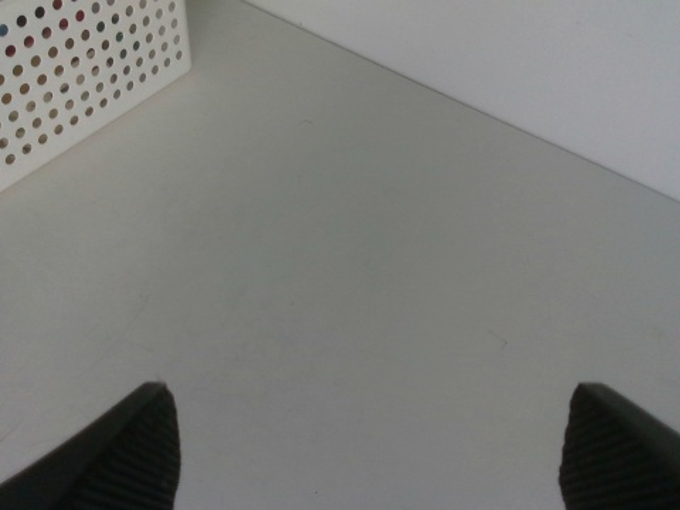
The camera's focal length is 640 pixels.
The estimated distance from the point at (337, 220) to the dustbin @ (43, 85) is 25 cm.
The estimated distance from the point at (598, 404) to the point at (602, 58) is 45 cm.
The estimated distance from the point at (485, 485) to the point at (493, 456) is 2 cm.
The estimated distance from the point at (204, 200) to the point at (441, 361) is 23 cm.
Between the point at (598, 404) and the dustbin @ (43, 85), the one closer to the camera is the point at (598, 404).
The photo places the point at (602, 58) at a depth of 49 cm.
